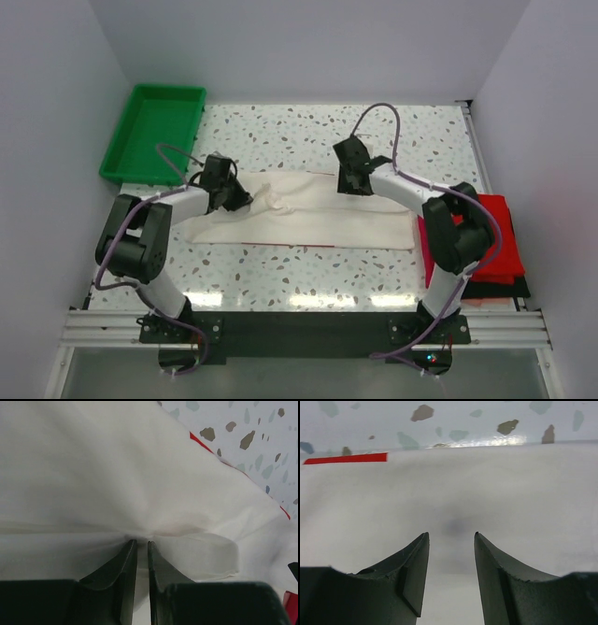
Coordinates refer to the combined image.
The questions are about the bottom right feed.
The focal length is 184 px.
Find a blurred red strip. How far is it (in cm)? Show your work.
Position in the image: (347, 458)
Edge pixels: (305, 460), (386, 457)
Size in pixels = √((386 − 305)² + (460 − 457)²) = 81 px
True size ≈ 7.6 cm
Depth = focal length × true size / size in pixels = 184 × 7.6 / 81 = 17.3 cm
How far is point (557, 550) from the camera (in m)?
0.20
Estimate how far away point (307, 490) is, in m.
0.18
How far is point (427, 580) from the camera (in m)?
0.20
